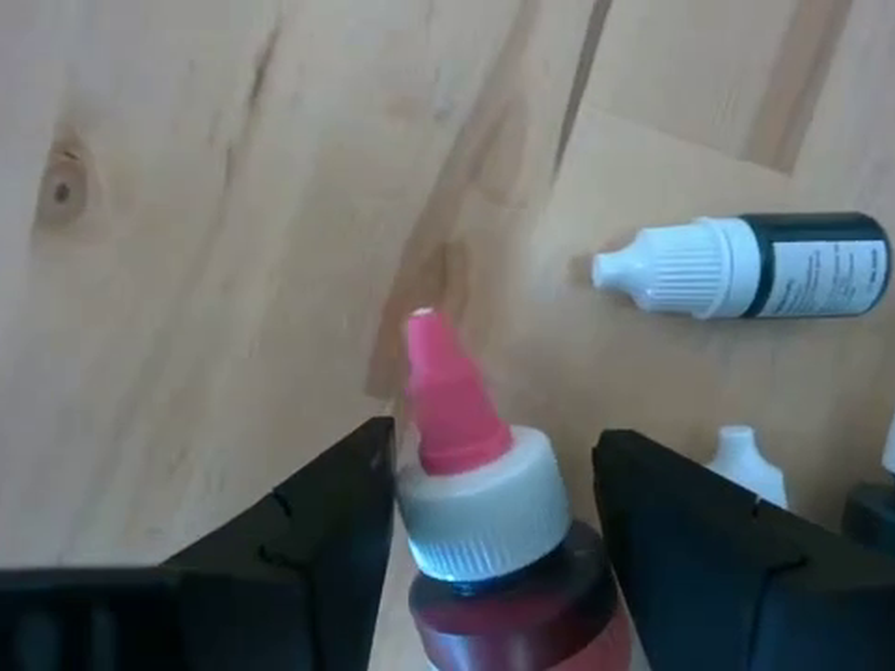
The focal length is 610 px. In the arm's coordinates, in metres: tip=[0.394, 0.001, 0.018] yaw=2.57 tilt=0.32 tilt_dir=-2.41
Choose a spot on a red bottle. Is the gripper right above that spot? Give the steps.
Red bottle: at (485, 532)
Spot straight below the gripper: (499, 447)
Offset right in the picture ≈ -0.007 m
Offset up in the picture ≈ -0.008 m
Picture right, in the arm's axes = (cos(yaw), sin(yaw)) = (cos(2.57), sin(2.57)) = (-0.841, 0.541)
Picture up, in the arm's axes = (-sin(yaw), cos(yaw)) = (-0.541, -0.841)
Move = offset right × picture right + offset up × picture up = -0.007 × (-0.841, 0.541) + (-0.008) × (-0.541, -0.841) = (0.010, 0.003) m
Target = tip + move = (0.394, 0.001) + (0.010, 0.003) = (0.404, 0.004) m
Length of the move = √(0.010² + 0.003²) = 0.010 m
Lined up (within 0.02 m)? 0.010 < 0.02, so yes
